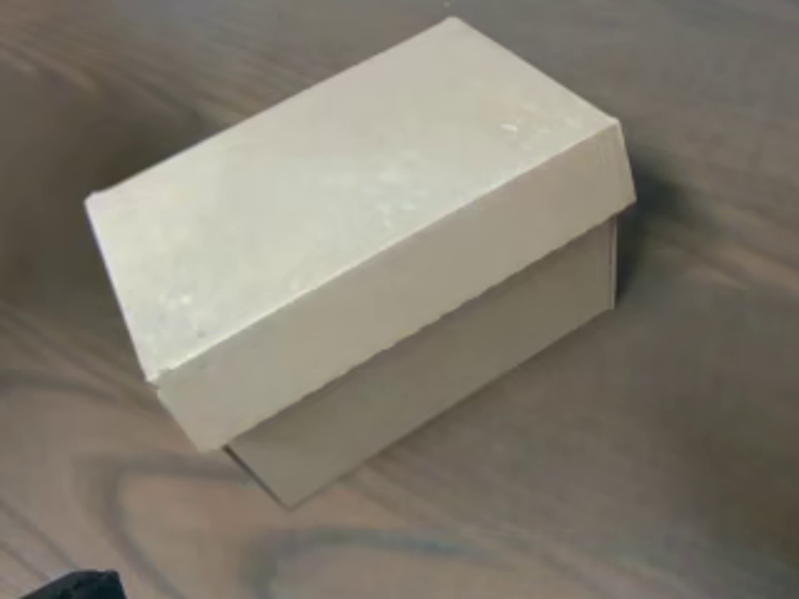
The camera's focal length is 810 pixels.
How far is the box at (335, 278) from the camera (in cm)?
29.5
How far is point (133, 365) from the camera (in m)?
0.43
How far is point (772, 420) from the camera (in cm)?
38.2
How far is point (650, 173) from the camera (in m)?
0.47
